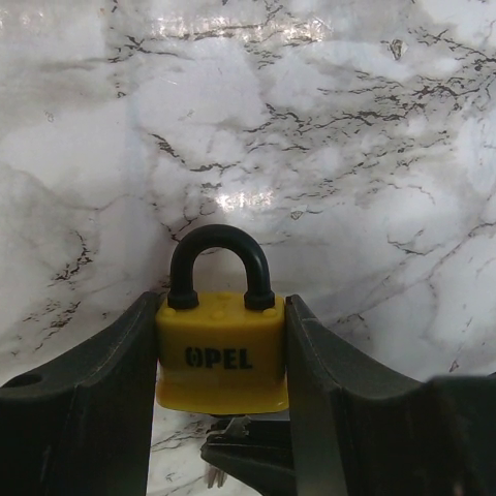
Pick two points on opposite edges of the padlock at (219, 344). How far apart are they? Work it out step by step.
Physical size ≈ 6.4 cm
Opposite edges: (215, 225), (222, 414)
Apparent size = √((222 - 215)² + (414 - 225)²) = 189 px
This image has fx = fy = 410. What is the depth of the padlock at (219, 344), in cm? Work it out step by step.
Depth = focal length × physical size / apparent size = 410 × 6.4 / 189 = 13.9 cm
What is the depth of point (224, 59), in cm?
12.7
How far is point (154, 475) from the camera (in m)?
0.190
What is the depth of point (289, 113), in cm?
14.2
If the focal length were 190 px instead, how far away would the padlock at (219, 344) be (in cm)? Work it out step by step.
Depth = focal length × physical size / apparent size = 190 × 6.4 / 189 = 6.4 cm
